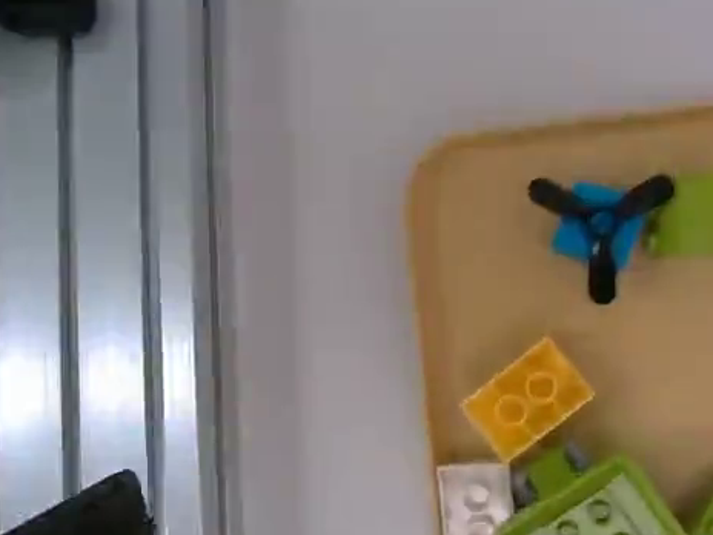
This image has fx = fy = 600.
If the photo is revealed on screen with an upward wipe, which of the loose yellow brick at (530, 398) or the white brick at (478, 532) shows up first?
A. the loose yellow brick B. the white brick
B
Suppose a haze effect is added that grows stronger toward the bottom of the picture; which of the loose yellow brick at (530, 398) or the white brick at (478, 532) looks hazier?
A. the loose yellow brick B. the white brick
B
